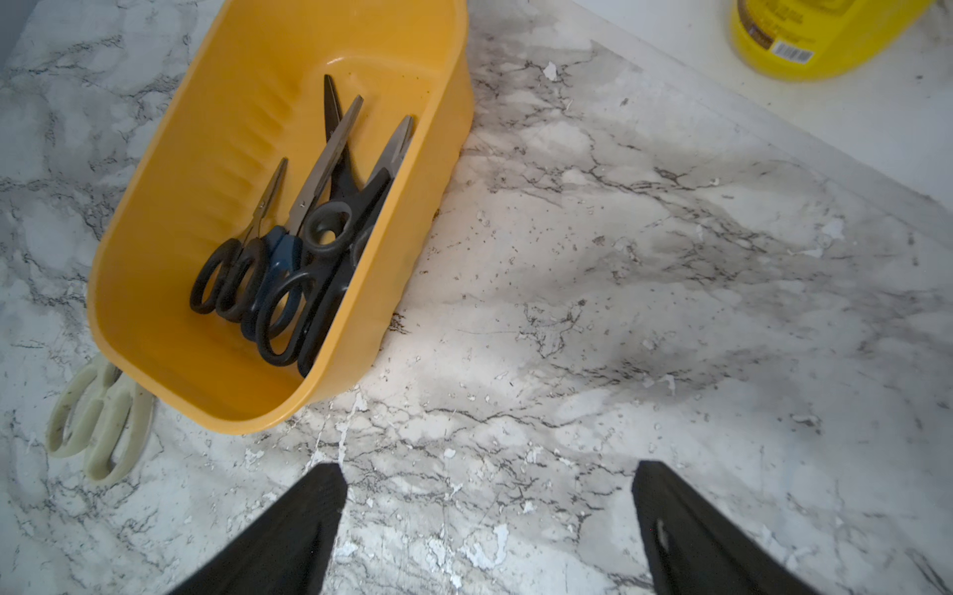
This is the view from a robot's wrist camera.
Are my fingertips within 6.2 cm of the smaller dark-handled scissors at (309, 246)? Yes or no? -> No
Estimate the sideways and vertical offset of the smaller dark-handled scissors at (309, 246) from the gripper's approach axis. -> Left: 9.7 cm, up: 2.7 cm
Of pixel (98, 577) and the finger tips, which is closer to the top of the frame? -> The finger tips
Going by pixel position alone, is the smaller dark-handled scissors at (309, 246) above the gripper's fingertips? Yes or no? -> Yes
